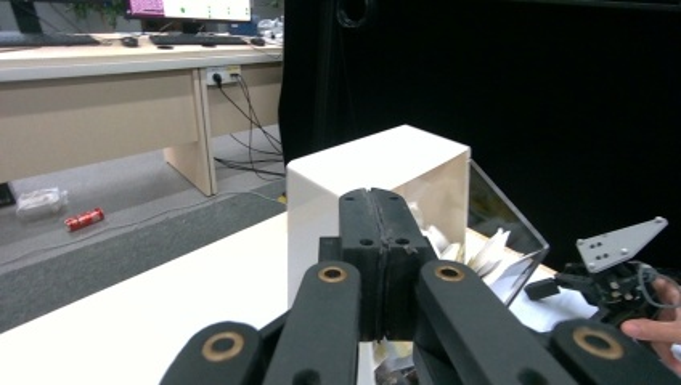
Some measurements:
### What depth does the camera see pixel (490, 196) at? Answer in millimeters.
282 mm

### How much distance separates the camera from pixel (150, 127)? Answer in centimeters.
150.0 cm

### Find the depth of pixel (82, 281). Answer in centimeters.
127.2 cm

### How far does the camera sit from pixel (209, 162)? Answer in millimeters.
1761 mm

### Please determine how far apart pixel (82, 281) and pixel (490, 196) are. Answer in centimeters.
149.4 cm

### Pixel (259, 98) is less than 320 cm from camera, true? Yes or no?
yes

